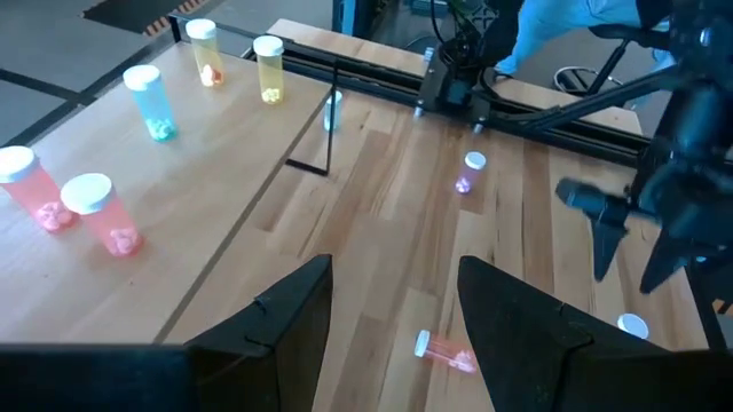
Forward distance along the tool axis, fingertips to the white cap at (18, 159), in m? roughly 0.127 metres
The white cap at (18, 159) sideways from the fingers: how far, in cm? 22.8 centimetres to the left
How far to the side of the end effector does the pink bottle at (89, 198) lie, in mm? 175 millimetres to the left
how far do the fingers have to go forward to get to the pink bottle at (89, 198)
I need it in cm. roughly 10.9 centimetres
